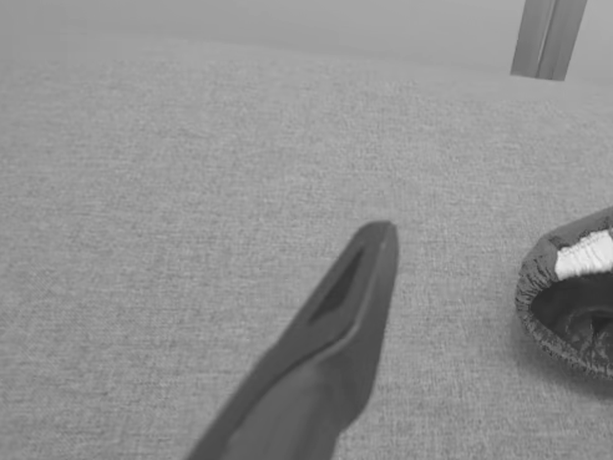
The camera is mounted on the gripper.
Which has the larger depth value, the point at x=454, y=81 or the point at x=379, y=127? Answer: point at x=454, y=81
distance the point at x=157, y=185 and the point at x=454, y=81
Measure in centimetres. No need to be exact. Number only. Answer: 22
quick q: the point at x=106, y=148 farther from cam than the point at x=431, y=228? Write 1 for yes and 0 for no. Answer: 1
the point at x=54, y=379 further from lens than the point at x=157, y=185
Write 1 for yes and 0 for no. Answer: 0
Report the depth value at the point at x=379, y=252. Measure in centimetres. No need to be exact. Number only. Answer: 10
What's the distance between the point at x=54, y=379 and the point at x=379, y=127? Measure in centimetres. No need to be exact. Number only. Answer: 20
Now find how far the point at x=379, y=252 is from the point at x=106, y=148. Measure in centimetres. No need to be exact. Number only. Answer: 26
